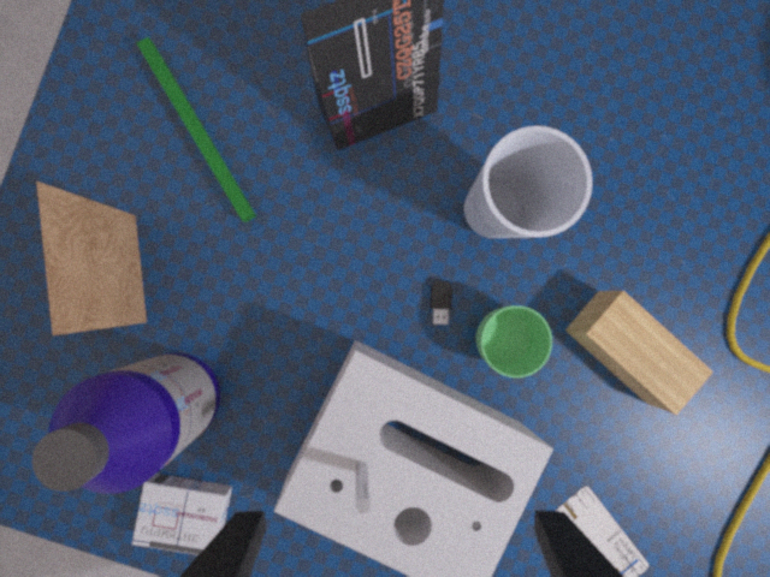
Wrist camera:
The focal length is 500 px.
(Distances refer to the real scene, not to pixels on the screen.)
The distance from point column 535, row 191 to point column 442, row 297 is 10.7 cm.
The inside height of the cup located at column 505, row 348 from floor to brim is 3.3 cm.
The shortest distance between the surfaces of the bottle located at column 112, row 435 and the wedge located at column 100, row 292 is 2.8 cm.
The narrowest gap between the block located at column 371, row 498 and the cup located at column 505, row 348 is 2.9 cm.
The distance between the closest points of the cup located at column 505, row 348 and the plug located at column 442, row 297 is 2.4 cm.
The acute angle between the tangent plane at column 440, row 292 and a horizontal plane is 1 degree.
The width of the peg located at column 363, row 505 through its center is 0.8 cm.
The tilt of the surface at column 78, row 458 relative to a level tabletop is 0 degrees.
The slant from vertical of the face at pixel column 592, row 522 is 90 degrees.
